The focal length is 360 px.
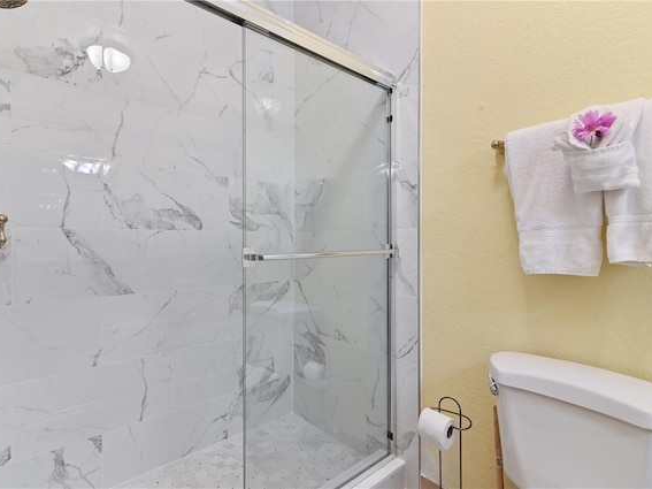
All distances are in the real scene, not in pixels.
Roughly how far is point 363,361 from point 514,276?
2.09 ft

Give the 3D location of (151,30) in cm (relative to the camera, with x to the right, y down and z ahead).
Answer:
(-75, -91, 153)

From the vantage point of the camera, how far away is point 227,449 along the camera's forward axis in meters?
1.73

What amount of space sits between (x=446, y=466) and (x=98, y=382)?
137 cm

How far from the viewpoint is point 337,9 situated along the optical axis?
1.73 metres

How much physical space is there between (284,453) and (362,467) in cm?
36

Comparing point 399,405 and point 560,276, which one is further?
point 399,405

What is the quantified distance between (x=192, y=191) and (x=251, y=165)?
726mm

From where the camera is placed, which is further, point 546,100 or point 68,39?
point 68,39

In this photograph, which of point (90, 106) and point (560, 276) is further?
point (90, 106)

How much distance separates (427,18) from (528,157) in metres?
0.70

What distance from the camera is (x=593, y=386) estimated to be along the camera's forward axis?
35.4 inches

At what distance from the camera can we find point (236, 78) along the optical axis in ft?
5.88

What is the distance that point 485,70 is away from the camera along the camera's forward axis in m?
1.23

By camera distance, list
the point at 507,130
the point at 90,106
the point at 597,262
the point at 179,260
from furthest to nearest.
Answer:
the point at 179,260, the point at 90,106, the point at 507,130, the point at 597,262

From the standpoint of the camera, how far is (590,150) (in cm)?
88

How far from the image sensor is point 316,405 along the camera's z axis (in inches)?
53.6

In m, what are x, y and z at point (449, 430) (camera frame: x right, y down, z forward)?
(0.37, 0.57, 1.12)

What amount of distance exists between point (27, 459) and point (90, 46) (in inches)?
60.8

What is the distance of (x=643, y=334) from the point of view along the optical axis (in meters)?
0.97

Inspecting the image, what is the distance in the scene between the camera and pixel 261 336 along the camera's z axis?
3.74ft

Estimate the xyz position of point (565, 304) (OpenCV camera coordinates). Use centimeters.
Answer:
(70, 18, 109)

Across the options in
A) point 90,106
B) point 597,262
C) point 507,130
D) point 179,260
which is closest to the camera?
point 597,262
